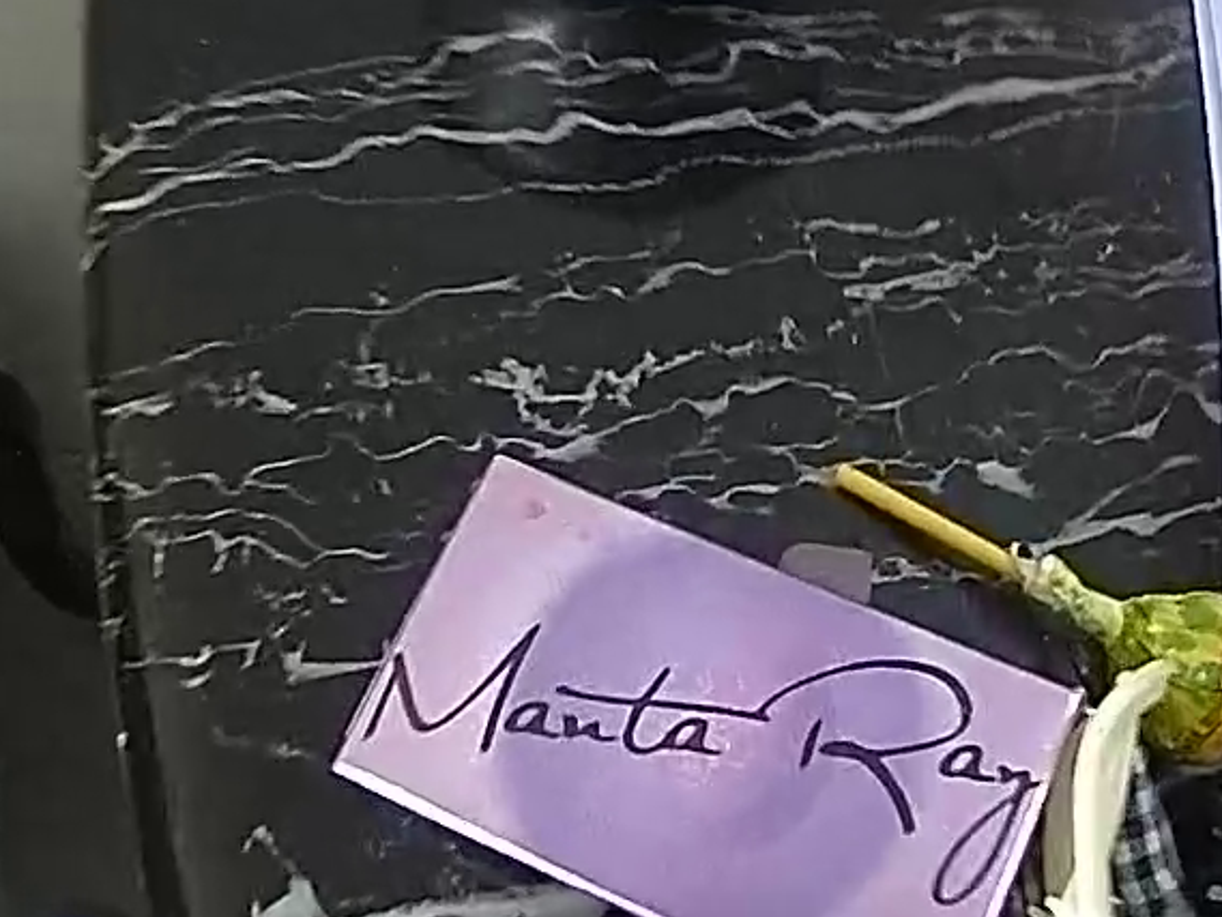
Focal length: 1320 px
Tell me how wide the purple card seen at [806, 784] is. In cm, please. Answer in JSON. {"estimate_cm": 4.9}
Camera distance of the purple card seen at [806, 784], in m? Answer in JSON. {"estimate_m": 0.166}
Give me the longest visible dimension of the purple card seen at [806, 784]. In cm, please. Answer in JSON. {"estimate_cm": 8.8}
